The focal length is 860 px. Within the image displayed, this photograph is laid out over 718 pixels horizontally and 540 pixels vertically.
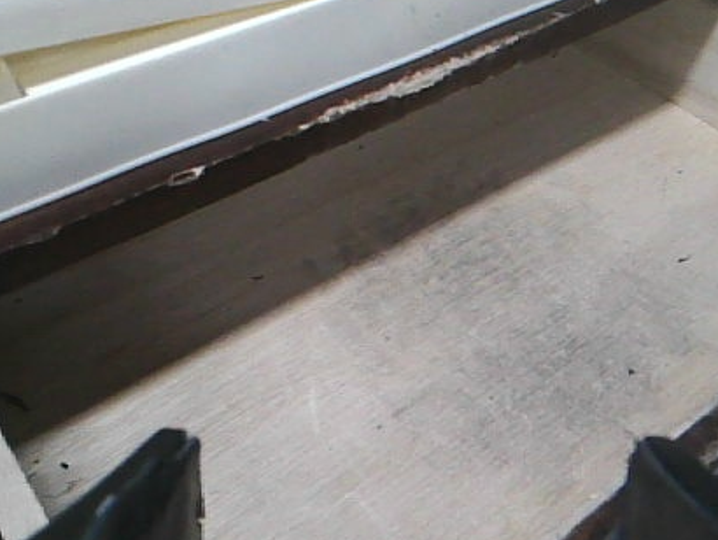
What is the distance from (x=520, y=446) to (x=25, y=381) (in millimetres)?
151

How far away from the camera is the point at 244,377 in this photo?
27.3 cm

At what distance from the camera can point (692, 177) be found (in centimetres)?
34.2

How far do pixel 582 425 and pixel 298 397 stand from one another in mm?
88

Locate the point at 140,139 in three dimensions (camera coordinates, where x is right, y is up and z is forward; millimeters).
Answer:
(-52, 31, 210)

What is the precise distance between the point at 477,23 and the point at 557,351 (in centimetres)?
10.9

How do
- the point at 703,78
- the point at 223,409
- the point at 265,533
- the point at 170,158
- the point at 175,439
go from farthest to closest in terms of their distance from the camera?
the point at 703,78, the point at 223,409, the point at 265,533, the point at 170,158, the point at 175,439

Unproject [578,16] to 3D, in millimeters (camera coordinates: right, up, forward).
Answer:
(70, 81, 270)

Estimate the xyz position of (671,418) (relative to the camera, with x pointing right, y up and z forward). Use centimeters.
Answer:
(9.8, -4.6, 26.8)

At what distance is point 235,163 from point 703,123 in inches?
9.30

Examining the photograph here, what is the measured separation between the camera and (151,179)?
211 millimetres

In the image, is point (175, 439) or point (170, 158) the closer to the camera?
point (175, 439)

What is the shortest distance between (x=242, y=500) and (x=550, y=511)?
8.6cm

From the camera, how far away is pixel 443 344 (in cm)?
28.3

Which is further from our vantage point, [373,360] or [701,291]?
[701,291]

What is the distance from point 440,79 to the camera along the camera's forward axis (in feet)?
0.818

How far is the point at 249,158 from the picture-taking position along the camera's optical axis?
0.222m

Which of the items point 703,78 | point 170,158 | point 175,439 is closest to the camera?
point 175,439

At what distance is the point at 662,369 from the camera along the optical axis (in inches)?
10.98

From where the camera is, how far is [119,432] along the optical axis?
260mm

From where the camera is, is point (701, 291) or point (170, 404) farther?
point (701, 291)

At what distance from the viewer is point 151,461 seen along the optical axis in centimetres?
10.1
